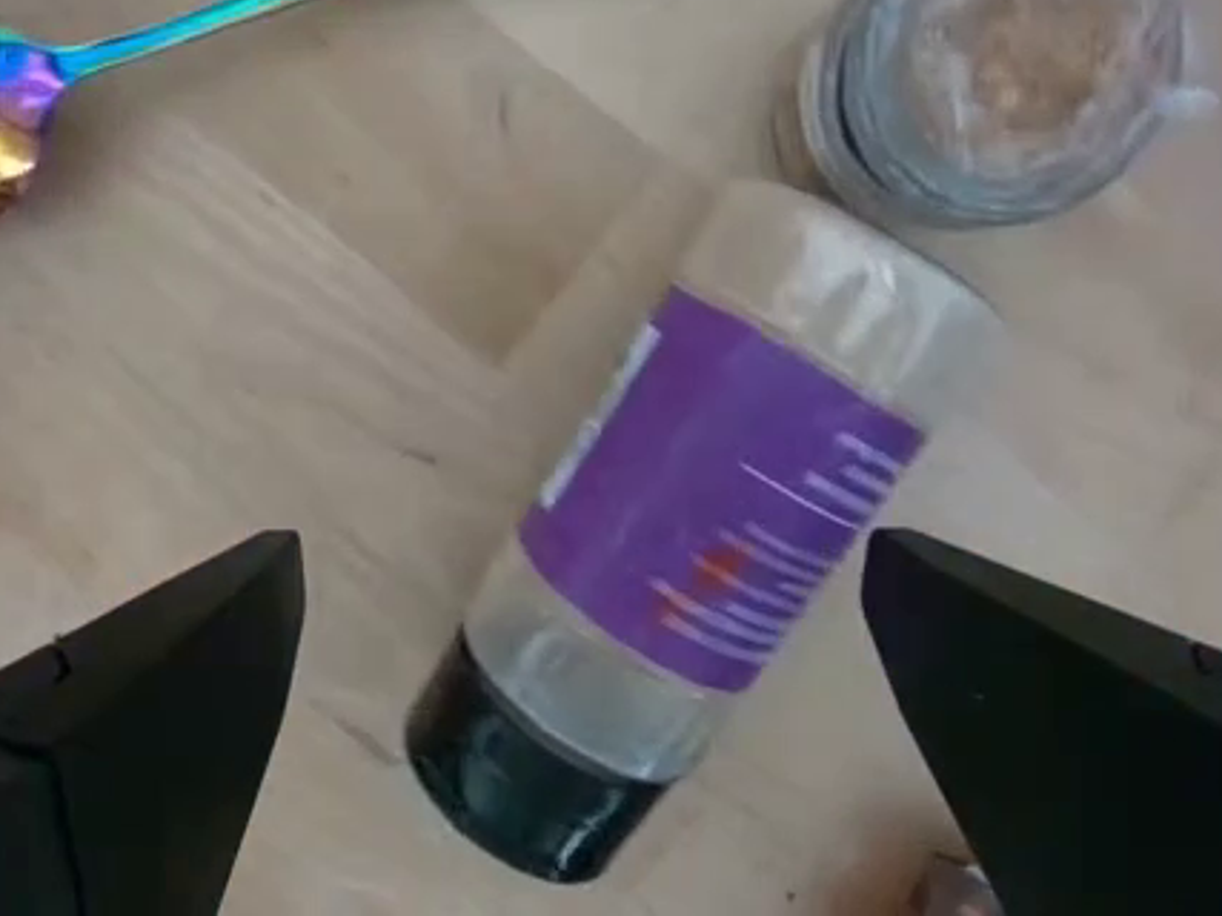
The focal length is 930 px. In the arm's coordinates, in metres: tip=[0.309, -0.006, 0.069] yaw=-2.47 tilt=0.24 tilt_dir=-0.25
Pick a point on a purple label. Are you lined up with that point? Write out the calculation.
Purple label: at (719, 488)
Going straight down, the gripper lands at: (592, 490)
Offset right in the picture ≈ 0.019 m
Offset up in the picture ≈ 0.003 m
Picture right, in the arm's axes = (cos(yaw), sin(yaw)) = (cos(-2.47), sin(-2.47)) = (-0.783, -0.622)
Picture up, in the arm's axes = (-sin(yaw), cos(yaw)) = (0.622, -0.783)
Move = offset right × picture right + offset up × picture up = 0.019 × (-0.783, -0.622) + 0.003 × (0.622, -0.783) = (-0.013, -0.014) m
New position = tip + move = (0.309, -0.006) + (-0.013, -0.014) = (0.296, -0.020) m
Length of the move = √((-0.013)² + (-0.014)²) = 0.019 m
Lined up (within 0.02 m)? 0.019 < 0.02, so yes
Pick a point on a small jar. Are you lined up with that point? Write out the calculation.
Small jar: at (985, 95)
Going straight down, the gripper lands at: (592, 490)
Offset right in the picture ≈ 0.046 m
Offset up in the picture ≈ 0.054 m
Picture right, in the arm's axes = (cos(yaw), sin(yaw)) = (cos(-2.47), sin(-2.47)) = (-0.783, -0.622)
Picture up, in the arm's axes = (-sin(yaw), cos(yaw)) = (0.622, -0.783)
Move = offset right × picture right + offset up × picture up = 0.046 × (-0.783, -0.622) + 0.054 × (0.622, -0.783) = (-0.002, -0.071) m
New position = tip + move = (0.309, -0.006) + (-0.002, -0.071) = (0.307, -0.077) m
Length of the move = √((-0.002)² + (-0.071)²) = 0.071 m
Lined up (within 0.02 m)? 0.071 ≥ 0.02, so no
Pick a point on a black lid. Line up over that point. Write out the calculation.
Black lid: at (548, 811)
Going straight down, the gripper lands at: (592, 490)
Offset right in the picture ≈ -0.005 m
Offset up in the picture ≈ -0.051 m
Picture right, in the arm's axes = (cos(yaw), sin(yaw)) = (cos(-2.47), sin(-2.47)) = (-0.783, -0.622)
Picture up, in the arm's axes = (-sin(yaw), cos(yaw)) = (0.622, -0.783)
Move = offset right × picture right + offset up × picture up = -0.005 × (-0.783, -0.622) + (-0.051) × (0.622, -0.783) = (-0.028, 0.043) m
New position = tip + move = (0.309, -0.006) + (-0.028, 0.043) = (0.281, 0.037) m
Length of the move = √((-0.028)² + 0.043²) = 0.051 m
Lined up to begin with (within 0.02 m)? 0.051 ≥ 0.02, so no
